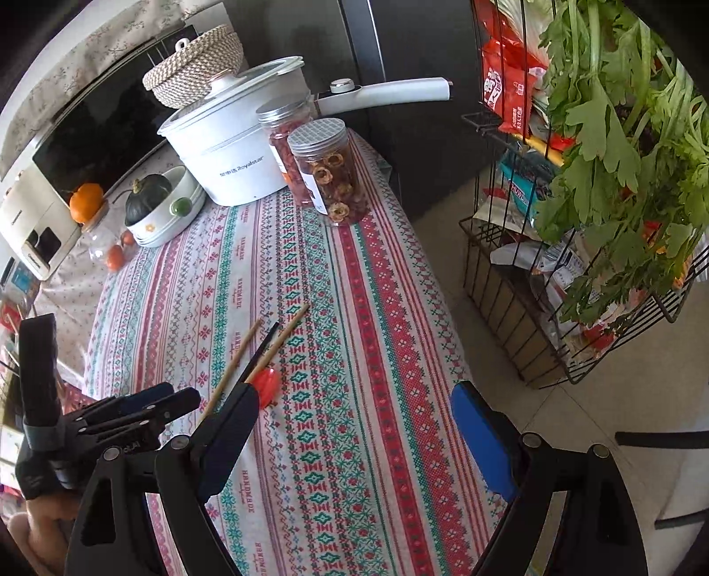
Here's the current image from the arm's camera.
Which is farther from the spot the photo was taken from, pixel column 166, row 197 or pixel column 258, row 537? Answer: pixel column 166, row 197
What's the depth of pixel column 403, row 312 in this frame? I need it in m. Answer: 0.239 metres
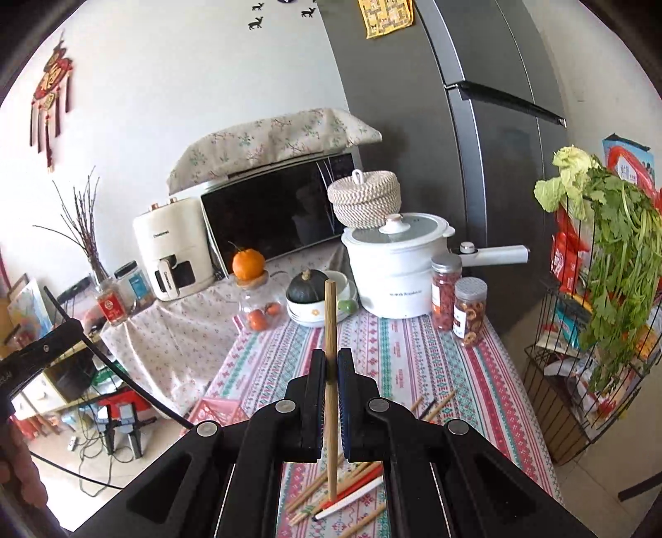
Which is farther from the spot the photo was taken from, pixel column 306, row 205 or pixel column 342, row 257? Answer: pixel column 342, row 257
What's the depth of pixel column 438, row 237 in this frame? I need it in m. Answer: 0.435 metres
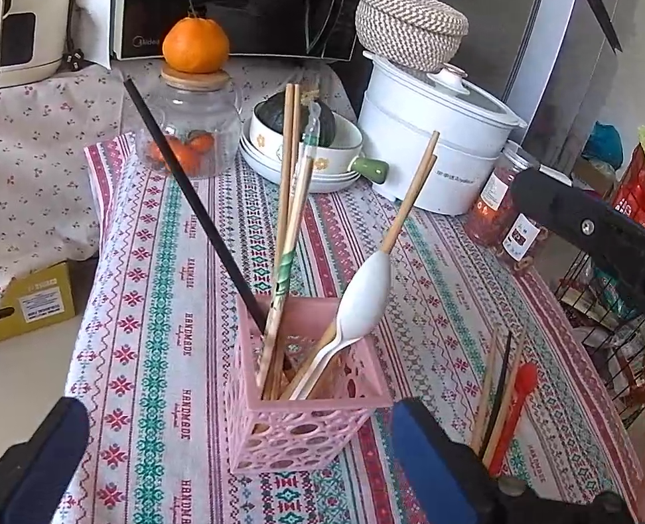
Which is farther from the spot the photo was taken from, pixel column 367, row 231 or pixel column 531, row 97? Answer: pixel column 531, row 97
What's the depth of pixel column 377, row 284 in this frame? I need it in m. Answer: 0.212 metres
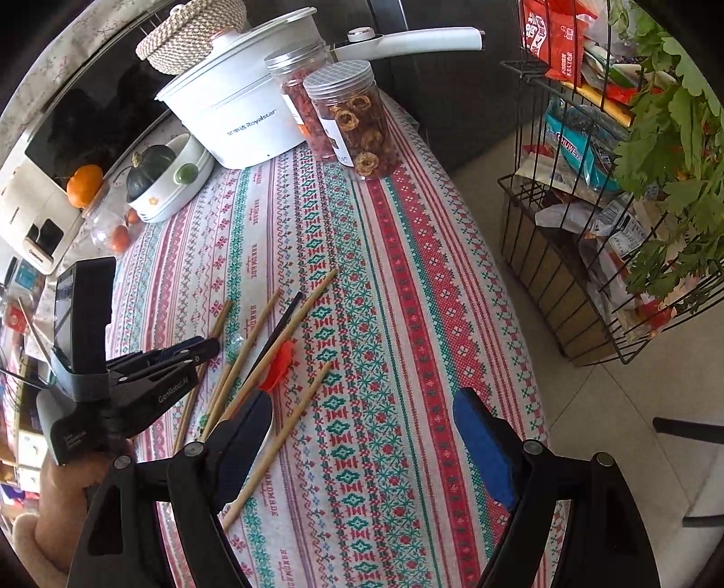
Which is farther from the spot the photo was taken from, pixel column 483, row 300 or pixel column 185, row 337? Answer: pixel column 185, row 337
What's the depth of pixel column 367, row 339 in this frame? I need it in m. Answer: 0.199 metres
